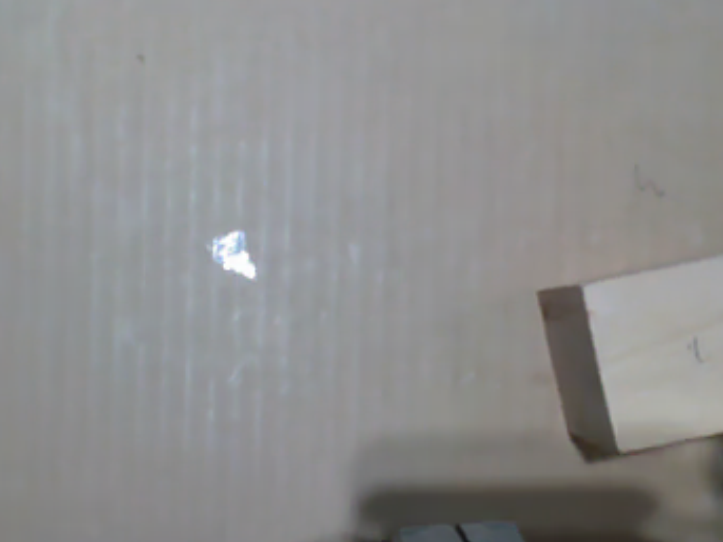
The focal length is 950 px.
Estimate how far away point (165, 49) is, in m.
0.317
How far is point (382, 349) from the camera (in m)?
0.316
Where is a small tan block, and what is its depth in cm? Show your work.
Location: (662, 336)
Endpoints: (650, 271), (684, 439)
Size in the image = √((684 − 650)² + (439 − 271)²) = 171 px
True size ≈ 4.7 cm
Depth = focal length × true size ÷ size in the image = 950 × 4.7 ÷ 171 = 26.1 cm
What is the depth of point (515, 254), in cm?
31.6
